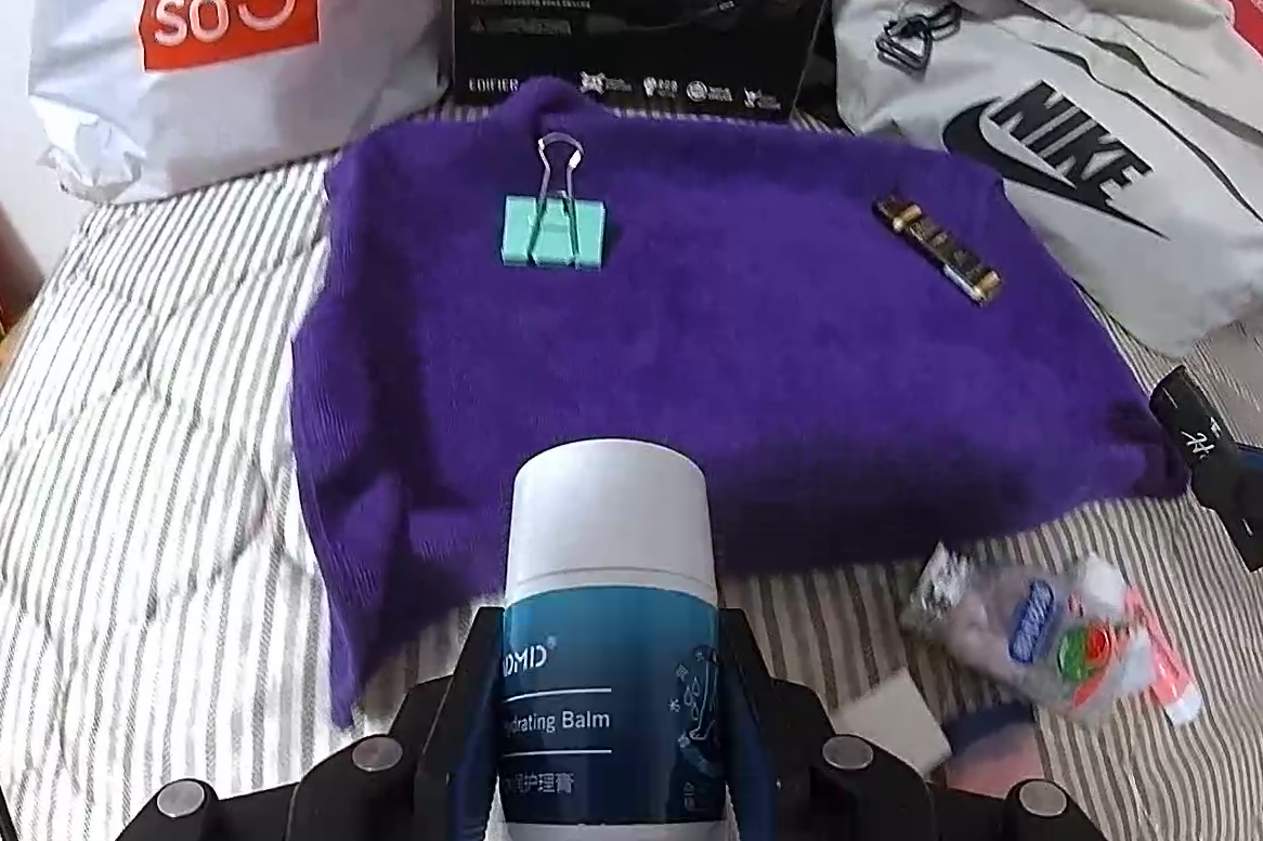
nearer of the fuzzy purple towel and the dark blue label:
The dark blue label
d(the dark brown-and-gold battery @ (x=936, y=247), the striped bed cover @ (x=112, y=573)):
394mm
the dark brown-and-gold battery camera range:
303mm
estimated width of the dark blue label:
32mm
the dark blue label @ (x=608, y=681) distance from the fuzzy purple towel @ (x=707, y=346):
187mm
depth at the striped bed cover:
185mm
